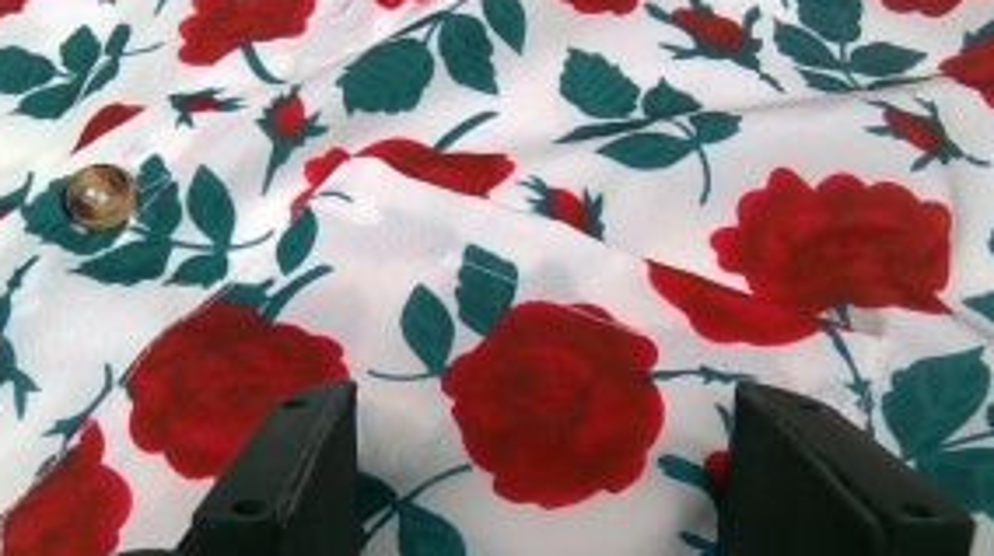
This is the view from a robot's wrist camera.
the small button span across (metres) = 0.013
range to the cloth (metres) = 0.147
